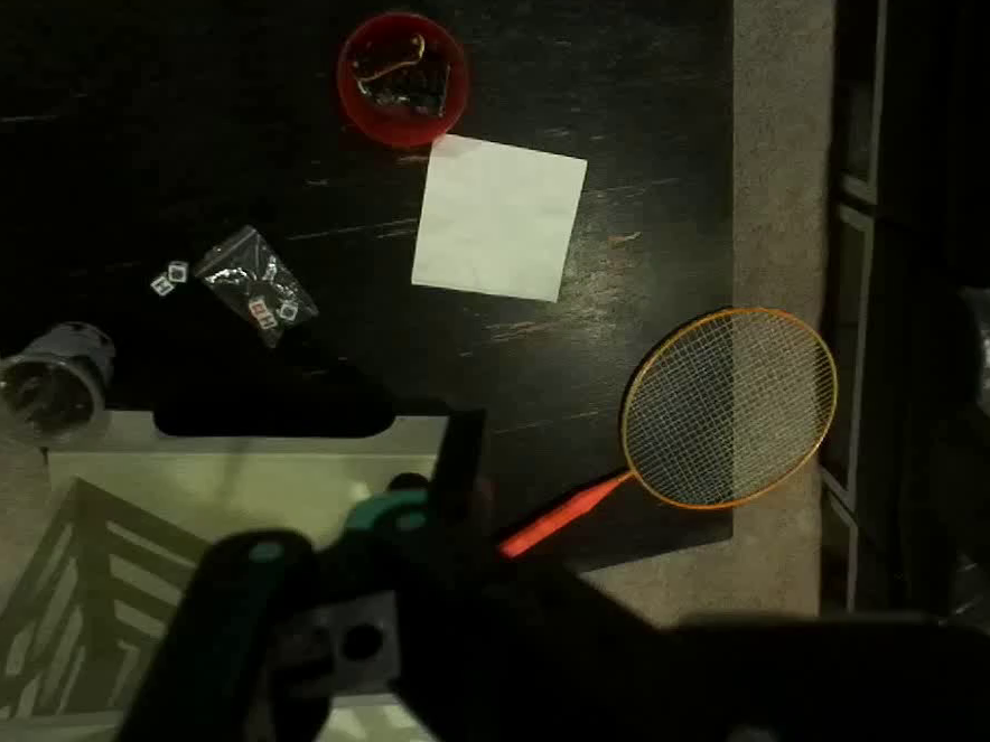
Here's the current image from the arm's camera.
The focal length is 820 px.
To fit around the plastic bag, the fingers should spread seven centimetres.
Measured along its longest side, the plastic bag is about eleven centimetres.
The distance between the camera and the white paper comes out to eighty-nine centimetres.
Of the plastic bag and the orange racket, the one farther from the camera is the orange racket.
